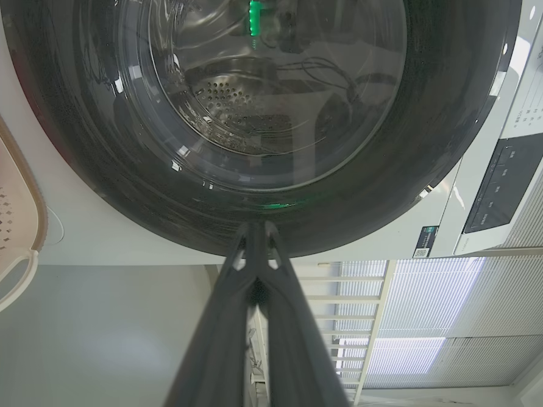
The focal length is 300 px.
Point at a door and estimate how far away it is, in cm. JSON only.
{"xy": [49, 121], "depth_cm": 34.2}
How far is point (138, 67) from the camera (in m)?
0.362
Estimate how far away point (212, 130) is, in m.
0.417
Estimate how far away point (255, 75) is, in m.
0.384
